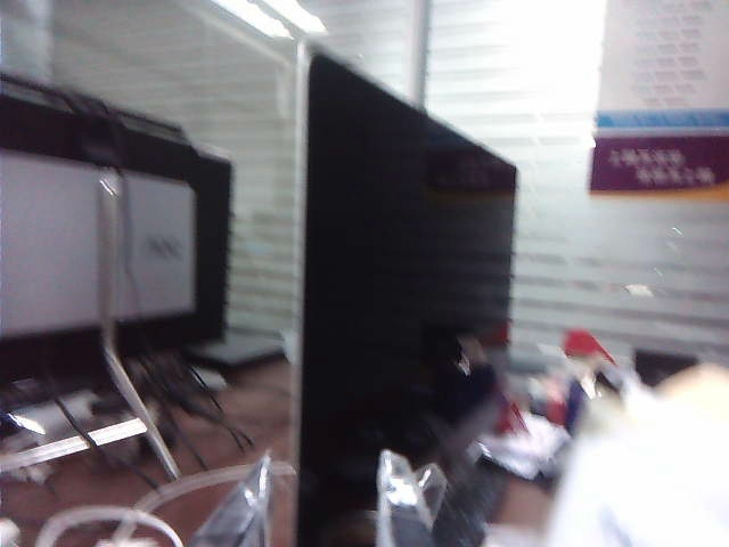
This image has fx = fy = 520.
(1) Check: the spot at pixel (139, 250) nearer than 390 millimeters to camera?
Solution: No.
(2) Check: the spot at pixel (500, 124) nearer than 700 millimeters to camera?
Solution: No.
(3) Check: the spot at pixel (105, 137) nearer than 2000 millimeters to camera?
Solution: Yes.
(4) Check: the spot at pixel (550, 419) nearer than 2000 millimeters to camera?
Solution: Yes.
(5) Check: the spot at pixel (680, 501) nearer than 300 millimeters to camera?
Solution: Yes.
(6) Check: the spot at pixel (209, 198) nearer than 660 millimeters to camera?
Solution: No.
